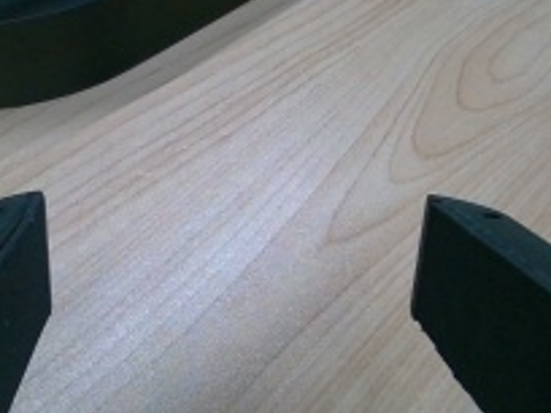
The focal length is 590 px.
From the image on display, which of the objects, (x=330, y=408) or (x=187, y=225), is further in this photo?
(x=187, y=225)

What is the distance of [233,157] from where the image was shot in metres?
0.176

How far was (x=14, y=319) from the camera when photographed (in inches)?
3.10

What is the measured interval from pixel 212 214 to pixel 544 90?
0.410ft

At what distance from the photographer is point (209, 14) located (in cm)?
21.5

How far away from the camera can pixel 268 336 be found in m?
0.140

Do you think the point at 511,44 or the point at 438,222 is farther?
the point at 511,44

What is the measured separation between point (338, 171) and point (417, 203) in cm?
2.3

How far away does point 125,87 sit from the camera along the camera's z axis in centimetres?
19.0

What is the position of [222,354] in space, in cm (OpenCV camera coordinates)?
(-1.2, 3.4, 13.5)

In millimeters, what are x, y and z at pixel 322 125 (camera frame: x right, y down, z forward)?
(14, -26, 189)

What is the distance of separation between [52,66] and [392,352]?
5.00 inches

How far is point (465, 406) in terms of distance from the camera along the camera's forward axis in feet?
0.448

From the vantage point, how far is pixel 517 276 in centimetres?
8.1

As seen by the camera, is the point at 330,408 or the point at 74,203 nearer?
the point at 330,408

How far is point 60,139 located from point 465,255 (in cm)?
12.6

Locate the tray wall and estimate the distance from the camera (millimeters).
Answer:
(12,52), 163 millimeters

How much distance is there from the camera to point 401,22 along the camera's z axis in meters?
0.232
